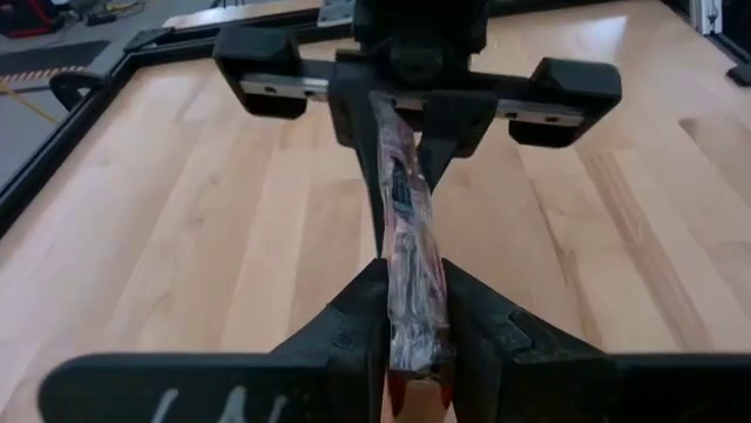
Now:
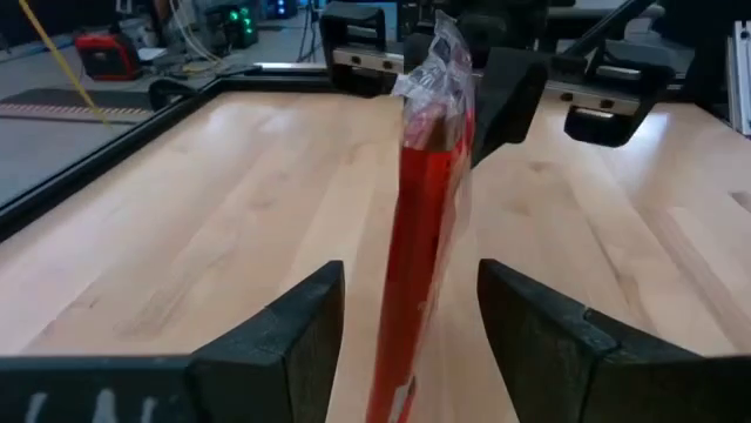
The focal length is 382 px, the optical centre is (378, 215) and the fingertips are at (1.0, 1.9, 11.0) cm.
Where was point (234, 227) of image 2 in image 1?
[171, 256]
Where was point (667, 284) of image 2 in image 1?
[604, 254]
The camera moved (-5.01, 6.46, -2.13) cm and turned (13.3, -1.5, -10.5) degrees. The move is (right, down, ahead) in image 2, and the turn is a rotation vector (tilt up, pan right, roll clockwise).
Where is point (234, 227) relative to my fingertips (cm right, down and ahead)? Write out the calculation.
In image 1: (171, 256)
Lens distortion: small
Corrected for the turn = (171, 256) rotated by (-13.3, 1.5, 10.5) degrees = (163, 308)
Disparity in y = 308 - 227 = 81 px
Pixels from centre = 308 - 215 = 93 px
Depth = (focal length * move down - pixels from centre * move ahead) / disparity = (382 * 6.46 - 93 * (-2.13)) / 81 = (2467.72 - (-198.09)) / 81 = 2665.81 / 81 = 32.9 cm
Right of the camera: about -12.6 cm
Down from the camera: about 1.0 cm
From the fingertips = (right, down, depth) - fingertips = (-12.6, 1.0, 32.9) - (1.0, 1.9, 11.0) = (-13.6, -0.9, 21.9) cm
Would closing now pinch that exact spot? no
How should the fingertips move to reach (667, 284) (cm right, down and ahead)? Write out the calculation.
In image 1: (604, 254)
Lens distortion: small
Corrected for the turn = (604, 254) rotated by (-13.3, 1.5, 10.5) degrees = (613, 395)
Disparity in y = 395 - 284 = 111 px
Pixels from centre = 395 - 215 = 180 px
Depth = (focal length * move down - pixels from centre * move ahead) / disparity = (382 * 6.46 - 180 * (-2.13)) / 111 = (2467.72 - (-383.4)) / 111 = 2851.12 / 111 = 25.7 cm
Right of the camera: about 19.7 cm
Down from the camera: about 4.7 cm
From the fingertips = (right, down, depth) - fingertips = (19.7, 4.7, 25.7) - (1.0, 1.9, 11.0) = (18.7, 2.8, 14.7) cm
Would closing now pinch that exact spot? no
